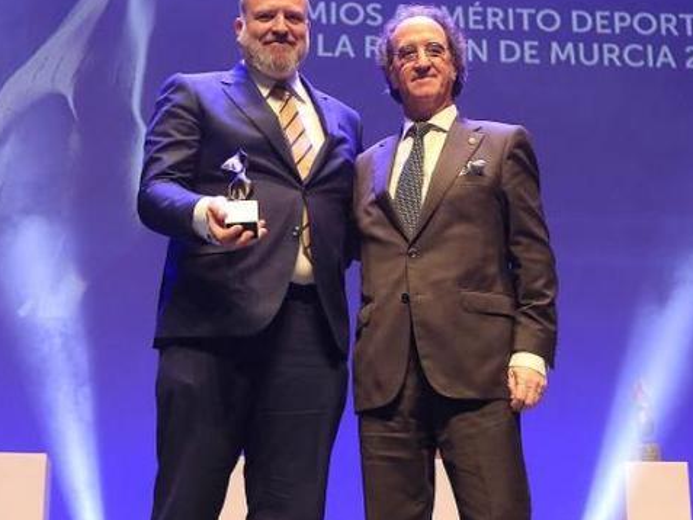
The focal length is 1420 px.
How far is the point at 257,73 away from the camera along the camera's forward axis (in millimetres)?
2569

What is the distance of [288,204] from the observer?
2.42m

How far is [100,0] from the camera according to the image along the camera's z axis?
4543mm

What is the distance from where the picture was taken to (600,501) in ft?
14.3

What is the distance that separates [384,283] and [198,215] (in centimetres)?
41

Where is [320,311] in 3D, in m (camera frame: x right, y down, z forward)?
(-0.04, 0.09, 2.41)

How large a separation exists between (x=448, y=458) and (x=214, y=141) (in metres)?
0.68

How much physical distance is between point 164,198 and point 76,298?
212 cm

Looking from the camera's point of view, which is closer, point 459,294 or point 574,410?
point 459,294

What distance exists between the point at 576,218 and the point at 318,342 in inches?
89.7

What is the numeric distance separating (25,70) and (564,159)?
5.71 feet

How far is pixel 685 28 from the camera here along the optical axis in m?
4.67

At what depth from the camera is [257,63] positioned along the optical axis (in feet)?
8.36

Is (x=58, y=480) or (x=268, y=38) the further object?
(x=58, y=480)

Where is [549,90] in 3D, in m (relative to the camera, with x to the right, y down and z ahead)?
(0.66, -0.55, 4.61)

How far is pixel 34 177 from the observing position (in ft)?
14.5

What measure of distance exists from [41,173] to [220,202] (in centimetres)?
236

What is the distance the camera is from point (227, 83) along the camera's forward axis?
99.8 inches

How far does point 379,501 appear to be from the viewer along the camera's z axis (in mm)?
2406

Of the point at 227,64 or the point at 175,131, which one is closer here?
the point at 175,131

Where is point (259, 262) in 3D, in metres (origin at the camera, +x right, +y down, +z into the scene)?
(-0.15, 0.00, 2.37)
